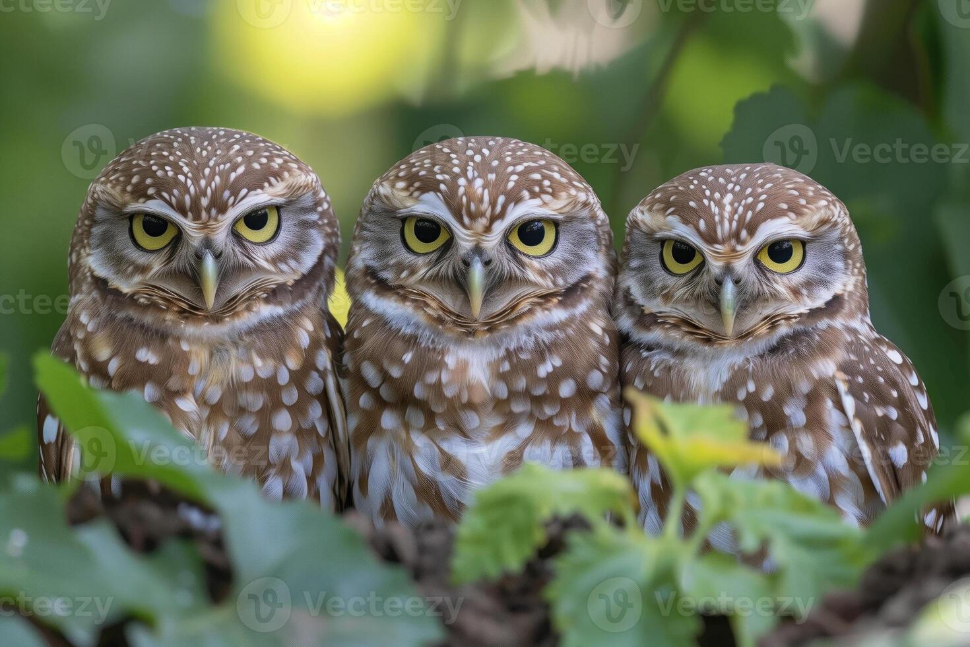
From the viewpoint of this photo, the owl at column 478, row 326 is 36.5 cm away.
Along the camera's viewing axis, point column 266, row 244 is 36.2 cm out.
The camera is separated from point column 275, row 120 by 47.3 cm.
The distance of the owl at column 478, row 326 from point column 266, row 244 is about 6.2 cm.
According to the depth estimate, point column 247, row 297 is 36.1 cm from the camera.
